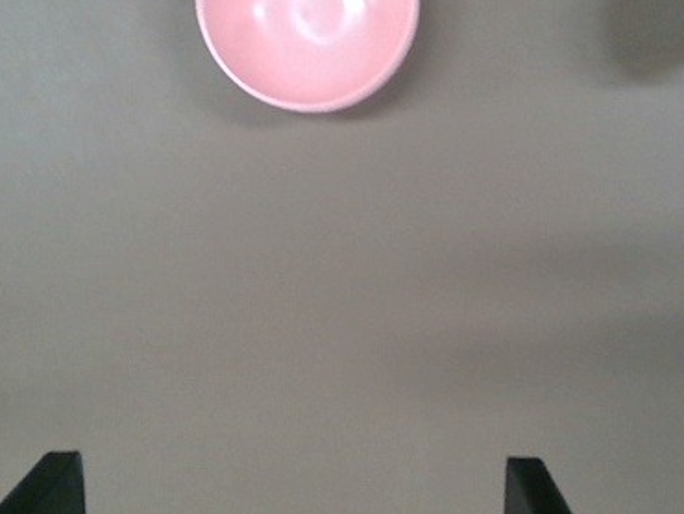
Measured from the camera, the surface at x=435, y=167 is 0.501 m away.
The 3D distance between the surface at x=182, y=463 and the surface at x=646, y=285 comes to 0.365 m.
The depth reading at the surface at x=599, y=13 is 0.479 m.
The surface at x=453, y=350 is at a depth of 0.524 m.
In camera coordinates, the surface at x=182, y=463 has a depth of 0.546 m.
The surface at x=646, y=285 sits 0.512 m from the camera.
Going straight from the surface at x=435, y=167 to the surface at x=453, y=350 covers 0.133 m.
